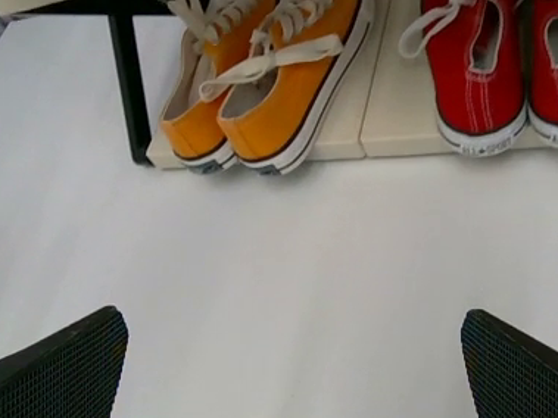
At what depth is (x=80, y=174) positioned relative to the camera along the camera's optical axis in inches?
26.24

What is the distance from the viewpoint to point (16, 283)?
24.29 inches

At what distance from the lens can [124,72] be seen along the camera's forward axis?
1.955 ft

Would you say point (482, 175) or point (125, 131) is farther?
point (125, 131)

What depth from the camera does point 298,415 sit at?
0.409 meters

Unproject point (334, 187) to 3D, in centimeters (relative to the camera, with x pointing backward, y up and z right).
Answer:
(-50.2, 1.8, 4.9)

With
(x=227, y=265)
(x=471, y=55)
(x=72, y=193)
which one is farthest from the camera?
(x=72, y=193)

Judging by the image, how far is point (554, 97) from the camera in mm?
364

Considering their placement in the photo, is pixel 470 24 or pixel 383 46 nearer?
pixel 470 24

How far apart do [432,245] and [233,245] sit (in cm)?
17.8

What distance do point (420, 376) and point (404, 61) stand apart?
273 mm

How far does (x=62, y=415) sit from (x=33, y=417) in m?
0.012

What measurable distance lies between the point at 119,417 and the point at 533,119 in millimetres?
396

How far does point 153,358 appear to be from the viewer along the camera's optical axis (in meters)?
0.491

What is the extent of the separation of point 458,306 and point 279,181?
206mm

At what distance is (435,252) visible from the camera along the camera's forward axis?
430 mm

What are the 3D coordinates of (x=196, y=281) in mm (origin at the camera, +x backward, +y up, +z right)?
(-514, -65, -73)

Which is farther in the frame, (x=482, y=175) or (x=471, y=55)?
(x=482, y=175)

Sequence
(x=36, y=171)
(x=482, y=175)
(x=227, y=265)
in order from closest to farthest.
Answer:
(x=482, y=175) < (x=227, y=265) < (x=36, y=171)

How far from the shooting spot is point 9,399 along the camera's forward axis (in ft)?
0.297

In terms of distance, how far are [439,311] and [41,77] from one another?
0.654 m

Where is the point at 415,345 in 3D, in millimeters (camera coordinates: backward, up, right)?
(-399, -97, 97)

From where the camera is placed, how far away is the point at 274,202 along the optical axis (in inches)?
20.56
